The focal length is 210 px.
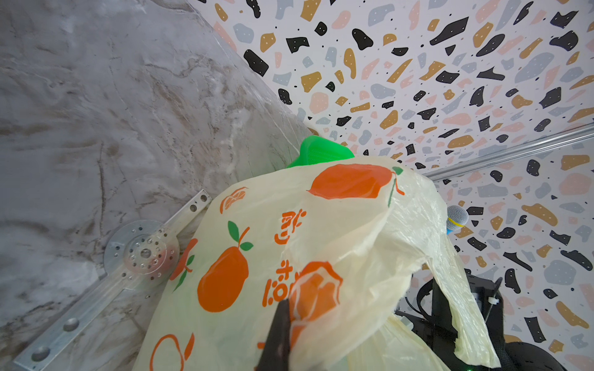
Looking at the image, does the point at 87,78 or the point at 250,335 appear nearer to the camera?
the point at 250,335

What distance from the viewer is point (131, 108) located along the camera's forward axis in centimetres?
24.6

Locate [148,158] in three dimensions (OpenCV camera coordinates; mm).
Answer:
(-172, -42, 248)

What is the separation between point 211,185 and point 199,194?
0.03 m

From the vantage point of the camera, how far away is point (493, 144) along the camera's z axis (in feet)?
2.10

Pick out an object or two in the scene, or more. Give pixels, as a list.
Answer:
- plastic bag [289, 231]
- green basket [318, 154]

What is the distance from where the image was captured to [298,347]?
70 millimetres

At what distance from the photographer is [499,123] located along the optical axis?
1.882 ft

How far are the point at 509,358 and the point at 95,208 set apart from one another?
0.49 metres

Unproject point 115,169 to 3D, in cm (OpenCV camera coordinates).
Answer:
(-18.8, -2.6, 22.0)

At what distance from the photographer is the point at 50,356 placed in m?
0.16

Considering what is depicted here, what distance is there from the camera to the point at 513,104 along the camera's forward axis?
0.52 m

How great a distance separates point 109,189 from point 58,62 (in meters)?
0.12

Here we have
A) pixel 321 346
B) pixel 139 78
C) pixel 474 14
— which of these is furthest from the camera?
pixel 474 14

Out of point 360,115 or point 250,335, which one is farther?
point 360,115

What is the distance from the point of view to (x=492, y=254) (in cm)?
63.0

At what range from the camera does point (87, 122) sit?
21.1 cm

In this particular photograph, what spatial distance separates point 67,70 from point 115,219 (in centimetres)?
14.7
